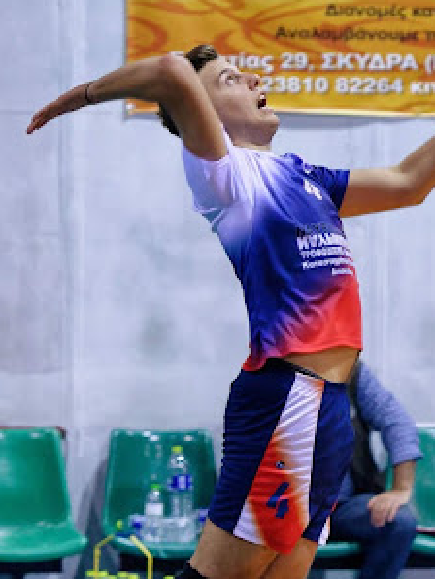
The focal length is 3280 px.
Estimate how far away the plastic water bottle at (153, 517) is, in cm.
1617.1
